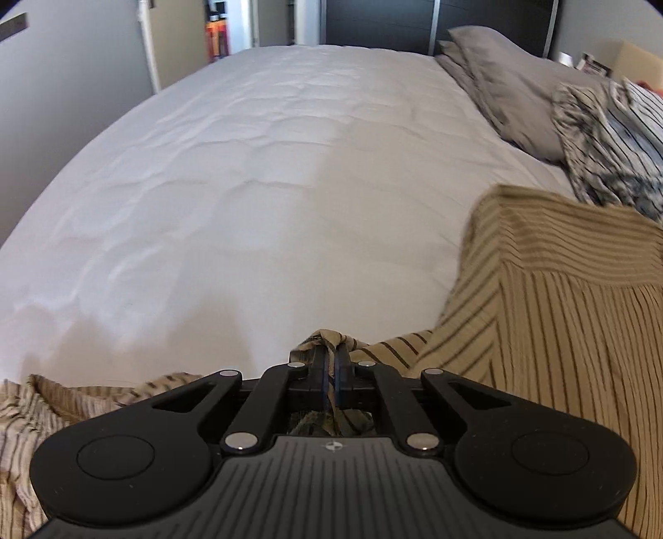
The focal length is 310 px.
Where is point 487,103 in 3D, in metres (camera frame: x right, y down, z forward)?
(0.362, -0.411, 0.584)

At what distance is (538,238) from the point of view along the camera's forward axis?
264mm

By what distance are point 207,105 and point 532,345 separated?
2.295 feet

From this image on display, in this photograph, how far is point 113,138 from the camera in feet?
1.58

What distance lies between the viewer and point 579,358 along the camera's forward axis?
18.8 centimetres

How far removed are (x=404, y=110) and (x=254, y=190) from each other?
38.2cm

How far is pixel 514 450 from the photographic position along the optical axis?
0.163 ft

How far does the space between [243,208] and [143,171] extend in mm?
213

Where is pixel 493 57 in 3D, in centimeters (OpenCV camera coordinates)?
(44.8, -61.4, 61.8)

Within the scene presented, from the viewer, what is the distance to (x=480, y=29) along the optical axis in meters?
0.80

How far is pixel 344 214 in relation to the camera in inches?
12.44

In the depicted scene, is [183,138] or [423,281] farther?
[183,138]

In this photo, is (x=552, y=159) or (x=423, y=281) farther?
(x=552, y=159)

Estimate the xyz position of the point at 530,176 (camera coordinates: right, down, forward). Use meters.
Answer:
(0.318, -0.162, 0.409)

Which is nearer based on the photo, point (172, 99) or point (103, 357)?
point (103, 357)

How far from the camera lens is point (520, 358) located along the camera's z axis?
196mm

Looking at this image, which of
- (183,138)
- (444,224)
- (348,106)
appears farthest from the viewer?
(348,106)

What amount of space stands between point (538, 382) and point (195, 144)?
531mm

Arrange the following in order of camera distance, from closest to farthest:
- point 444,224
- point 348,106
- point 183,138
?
point 444,224 → point 183,138 → point 348,106

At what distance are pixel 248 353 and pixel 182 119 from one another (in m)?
0.53

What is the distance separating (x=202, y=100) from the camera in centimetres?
58.6

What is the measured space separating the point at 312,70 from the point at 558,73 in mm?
716

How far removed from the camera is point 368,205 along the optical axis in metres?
0.33
